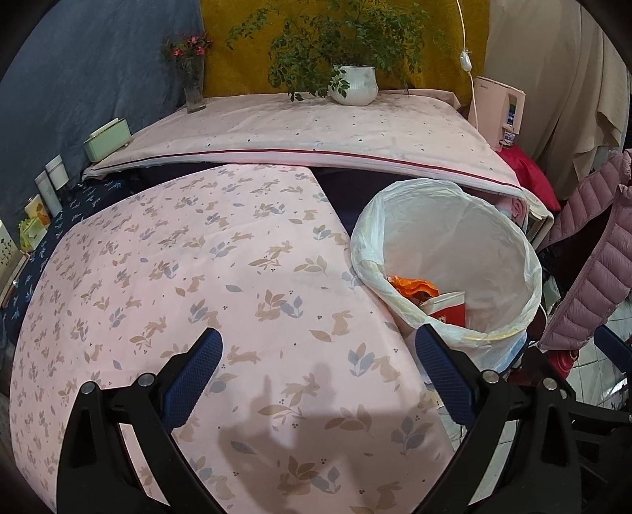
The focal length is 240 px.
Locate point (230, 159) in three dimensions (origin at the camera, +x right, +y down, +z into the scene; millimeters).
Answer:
(-177, -201, 450)

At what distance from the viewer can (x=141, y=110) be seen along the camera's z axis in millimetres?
776

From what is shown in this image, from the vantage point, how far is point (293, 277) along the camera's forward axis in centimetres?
24.8

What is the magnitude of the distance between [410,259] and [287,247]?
9.66 inches

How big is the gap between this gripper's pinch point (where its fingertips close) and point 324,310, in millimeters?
90

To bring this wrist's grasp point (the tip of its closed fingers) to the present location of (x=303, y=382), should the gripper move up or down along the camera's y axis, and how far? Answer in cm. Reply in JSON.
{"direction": "down", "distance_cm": 6.5}

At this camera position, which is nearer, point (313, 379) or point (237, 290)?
point (313, 379)

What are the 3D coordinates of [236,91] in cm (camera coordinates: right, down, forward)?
(-40.4, -83.3, 97.6)

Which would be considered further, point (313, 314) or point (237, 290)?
point (237, 290)

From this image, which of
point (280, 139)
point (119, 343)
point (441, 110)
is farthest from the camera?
point (441, 110)

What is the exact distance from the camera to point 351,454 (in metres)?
0.13

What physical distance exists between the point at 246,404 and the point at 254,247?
0.18 metres

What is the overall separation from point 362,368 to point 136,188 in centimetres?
87.9

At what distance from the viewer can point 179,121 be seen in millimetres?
754

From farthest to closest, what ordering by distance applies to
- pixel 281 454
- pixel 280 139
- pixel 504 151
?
pixel 504 151 > pixel 280 139 > pixel 281 454

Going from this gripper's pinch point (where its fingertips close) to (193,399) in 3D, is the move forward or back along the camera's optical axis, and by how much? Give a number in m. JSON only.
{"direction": "back", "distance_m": 0.060}

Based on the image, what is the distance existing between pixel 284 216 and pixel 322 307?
5.75 inches

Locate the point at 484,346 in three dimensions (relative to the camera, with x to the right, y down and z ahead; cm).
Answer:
(14.9, 8.0, 16.8)

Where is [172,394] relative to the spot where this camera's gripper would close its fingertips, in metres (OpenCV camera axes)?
(-0.046, 0.009, -0.071)

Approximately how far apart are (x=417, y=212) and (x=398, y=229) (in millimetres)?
42

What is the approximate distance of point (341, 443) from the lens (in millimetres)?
139

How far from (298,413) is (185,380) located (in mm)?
121

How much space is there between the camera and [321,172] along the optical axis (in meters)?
0.46

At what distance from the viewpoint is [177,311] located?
8.79 inches

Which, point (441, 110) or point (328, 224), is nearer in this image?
point (328, 224)

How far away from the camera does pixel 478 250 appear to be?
336 millimetres

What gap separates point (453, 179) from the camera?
0.36 m
